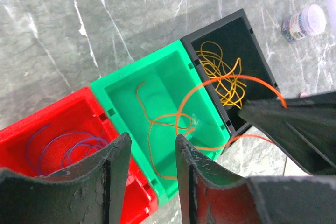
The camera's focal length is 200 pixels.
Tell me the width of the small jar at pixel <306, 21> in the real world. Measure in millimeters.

50 mm

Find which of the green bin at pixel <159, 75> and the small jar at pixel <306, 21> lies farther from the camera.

the small jar

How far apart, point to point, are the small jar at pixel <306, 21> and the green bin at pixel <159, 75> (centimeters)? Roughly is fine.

32 cm

